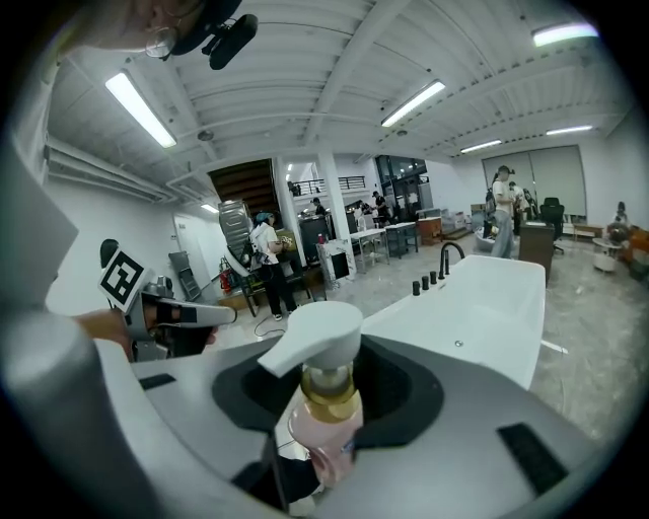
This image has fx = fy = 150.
I want to know how far the point at (250, 321) is from the point at (200, 296). Use metres. -> 2.00
Let me know whether the point at (257, 265) is farther from the camera than 4.5 m. Answer yes or no. -> No
depth from camera for the point at (392, 293)
Use metres. -> 2.05
Between the point at (250, 321) and the point at (363, 149), what's closest to the camera? -> point at (250, 321)
What's the distance from my viewpoint to the point at (431, 239) (metres)? -> 3.84
How far back from the lens is the point at (334, 279) (metres)? -> 2.63
I'd like to know the distance between the point at (431, 239) and the point at (363, 149). Use metres. -> 3.02
